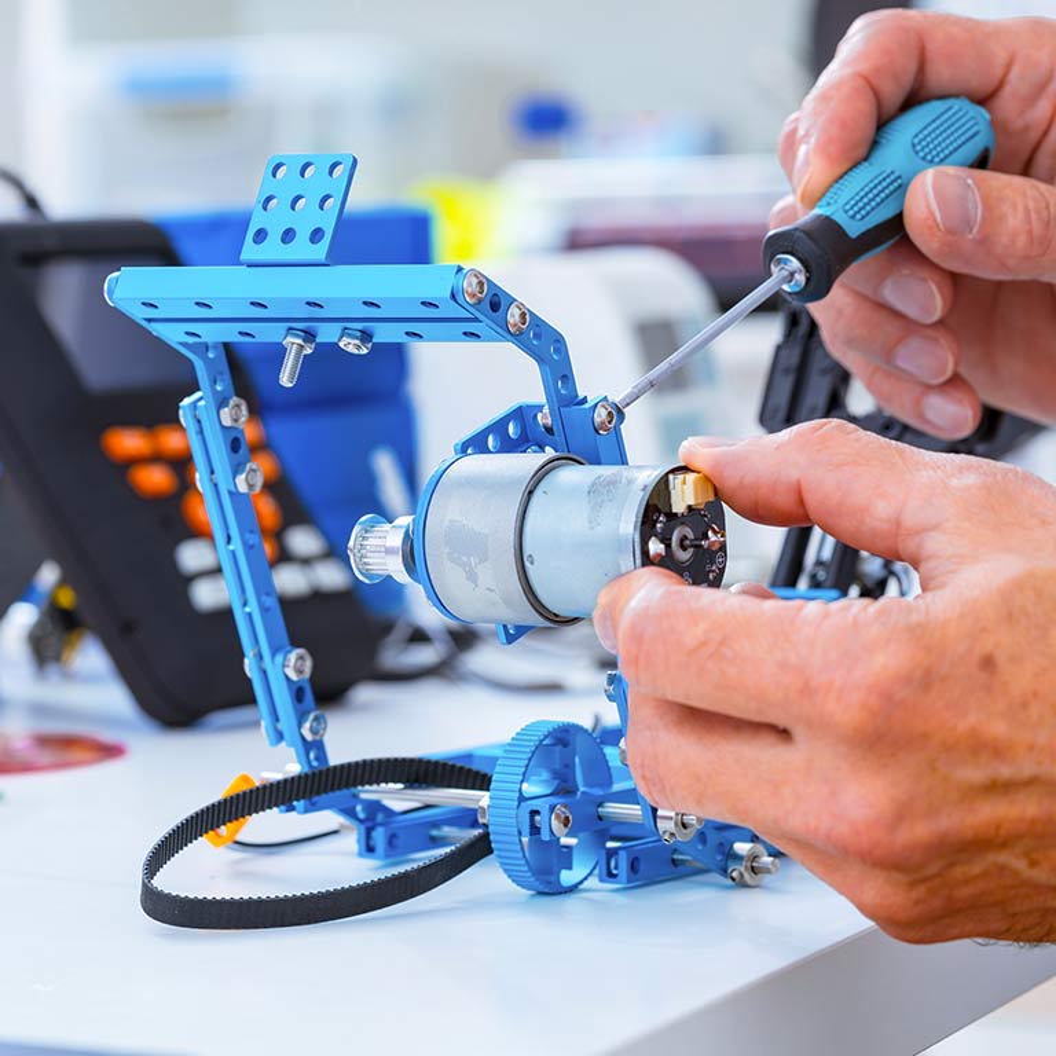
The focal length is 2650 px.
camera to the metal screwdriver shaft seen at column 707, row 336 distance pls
82.7cm

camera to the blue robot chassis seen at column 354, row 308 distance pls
72.6cm

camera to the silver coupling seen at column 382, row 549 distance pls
73.2cm

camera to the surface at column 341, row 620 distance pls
109.8cm

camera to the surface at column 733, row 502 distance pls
73.1cm

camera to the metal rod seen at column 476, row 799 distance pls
81.0cm

